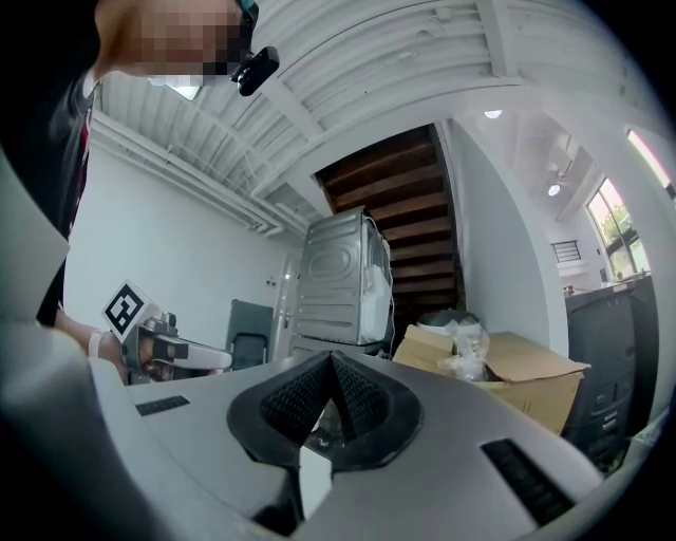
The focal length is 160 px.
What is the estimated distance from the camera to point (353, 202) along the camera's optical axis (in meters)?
1.67

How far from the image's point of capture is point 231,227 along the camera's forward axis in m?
1.99

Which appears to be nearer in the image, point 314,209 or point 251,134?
point 251,134

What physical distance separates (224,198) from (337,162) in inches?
56.46

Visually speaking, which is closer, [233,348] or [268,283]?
[233,348]

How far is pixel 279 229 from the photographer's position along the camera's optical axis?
2.19m

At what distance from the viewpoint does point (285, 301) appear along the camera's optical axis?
249.8 centimetres

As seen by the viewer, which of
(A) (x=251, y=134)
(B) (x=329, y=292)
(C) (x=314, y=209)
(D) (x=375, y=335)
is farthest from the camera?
(C) (x=314, y=209)

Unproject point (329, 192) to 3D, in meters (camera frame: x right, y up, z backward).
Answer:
(-0.091, 0.865, -1.693)

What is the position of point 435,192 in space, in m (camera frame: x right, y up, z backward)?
(0.993, 0.772, -1.363)

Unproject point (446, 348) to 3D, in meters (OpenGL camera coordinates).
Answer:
(0.559, -0.403, -0.672)

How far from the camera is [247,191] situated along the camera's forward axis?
1.92m

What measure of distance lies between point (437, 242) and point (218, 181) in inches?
114.73

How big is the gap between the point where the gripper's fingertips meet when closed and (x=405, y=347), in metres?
0.72

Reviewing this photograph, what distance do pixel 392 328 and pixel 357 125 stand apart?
1539 mm

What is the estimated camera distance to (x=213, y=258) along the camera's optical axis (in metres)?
1.73

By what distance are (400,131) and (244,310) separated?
2.53 meters

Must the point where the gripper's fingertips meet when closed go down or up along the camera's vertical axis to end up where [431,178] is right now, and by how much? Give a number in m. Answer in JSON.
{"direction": "up", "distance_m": 0.896}

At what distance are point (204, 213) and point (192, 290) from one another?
99.7 cm

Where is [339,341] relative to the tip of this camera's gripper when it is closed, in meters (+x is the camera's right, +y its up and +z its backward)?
(0.020, -0.328, -0.687)

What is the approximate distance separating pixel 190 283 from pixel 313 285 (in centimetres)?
160.2

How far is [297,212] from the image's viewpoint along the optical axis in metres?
2.02

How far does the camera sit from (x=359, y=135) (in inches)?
42.24

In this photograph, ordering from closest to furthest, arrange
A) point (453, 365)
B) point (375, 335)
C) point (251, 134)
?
1. point (453, 365)
2. point (375, 335)
3. point (251, 134)

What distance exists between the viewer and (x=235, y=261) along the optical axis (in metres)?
1.96

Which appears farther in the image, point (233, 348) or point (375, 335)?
point (233, 348)

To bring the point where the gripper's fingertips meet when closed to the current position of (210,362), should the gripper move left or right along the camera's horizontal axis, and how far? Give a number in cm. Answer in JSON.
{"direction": "left", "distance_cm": 15.0}
